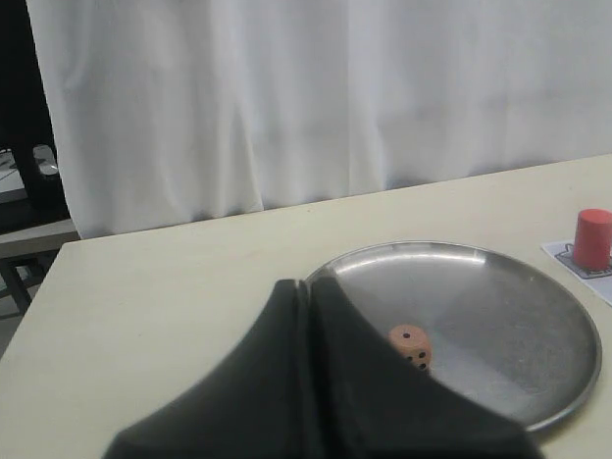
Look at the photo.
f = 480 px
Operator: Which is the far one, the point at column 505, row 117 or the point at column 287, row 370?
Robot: The point at column 505, row 117.
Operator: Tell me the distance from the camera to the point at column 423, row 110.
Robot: 68.9cm.
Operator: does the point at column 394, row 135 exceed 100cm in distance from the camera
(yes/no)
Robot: No.
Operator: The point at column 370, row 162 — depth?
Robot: 70.5cm.
